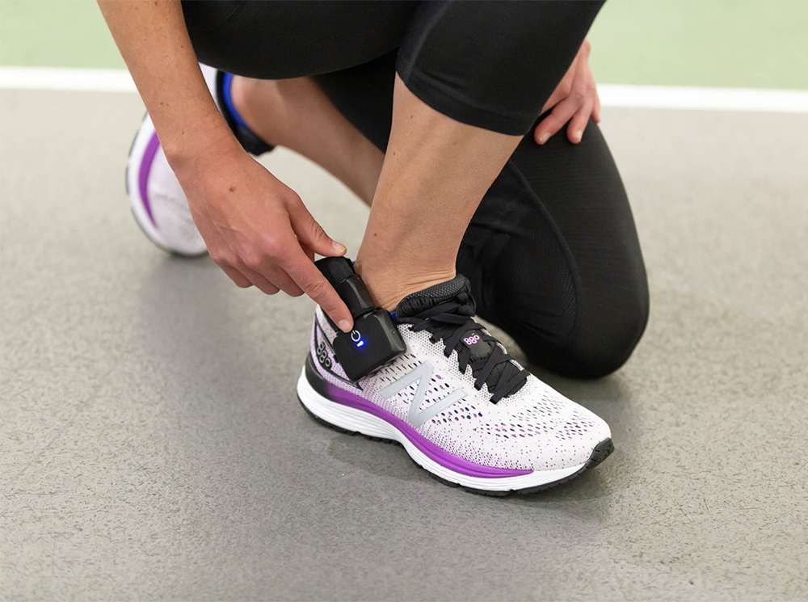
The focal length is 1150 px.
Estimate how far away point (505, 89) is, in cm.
84.9
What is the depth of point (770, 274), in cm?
125.9
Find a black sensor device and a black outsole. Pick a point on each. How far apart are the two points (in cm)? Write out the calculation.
Black sensor device: pixel (368, 323), depth ~ 92.7 cm
Black outsole: pixel (591, 463), depth ~ 89.3 cm
Gap across the image ~ 20.5 cm
Depth gap = 92.7 - 89.3 = 3.4 cm
Total distance = sqrt(gap across the image**2 + depth gap**2) = sqrt(20.5**2 + 3.4**2) = 20.8 cm
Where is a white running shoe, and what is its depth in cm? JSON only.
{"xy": [457, 402], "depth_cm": 93.1}
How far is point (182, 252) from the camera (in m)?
1.27
